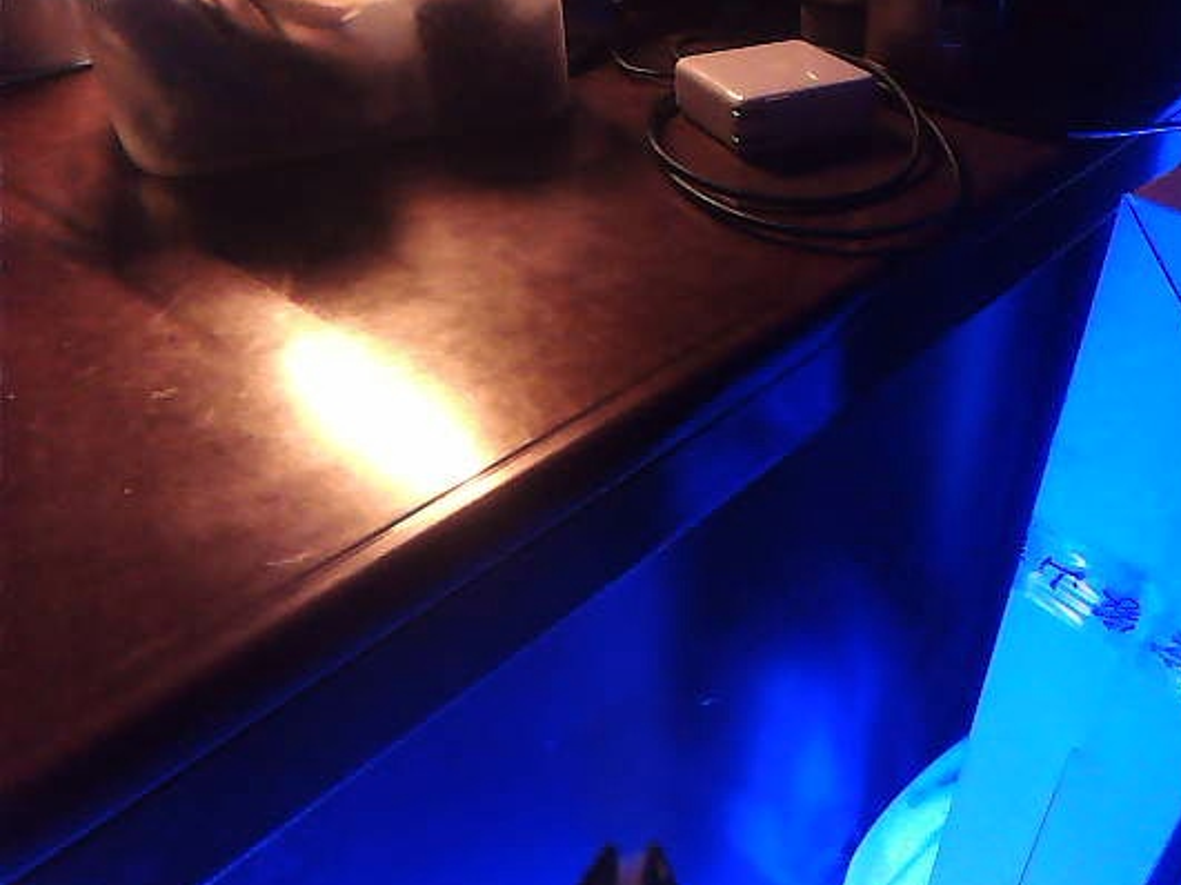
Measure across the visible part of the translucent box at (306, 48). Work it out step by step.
Real span ~ 21.1 cm
Edge pixels: (93, 61), (562, 33)
Span in the image = sqrt((562 - 93)**2 + (61 - 33)**2) = 470 px
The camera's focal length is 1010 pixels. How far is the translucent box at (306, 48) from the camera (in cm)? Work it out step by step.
Depth = focal length * real span / span in the image = 1010 * 21.1 / 470 = 45.3 cm
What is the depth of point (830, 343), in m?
0.389
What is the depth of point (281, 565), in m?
0.270
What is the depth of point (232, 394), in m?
0.333
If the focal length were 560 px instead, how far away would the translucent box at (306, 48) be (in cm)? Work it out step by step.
Depth = focal length * real span / span in the image = 560 * 21.1 / 470 = 25.1 cm
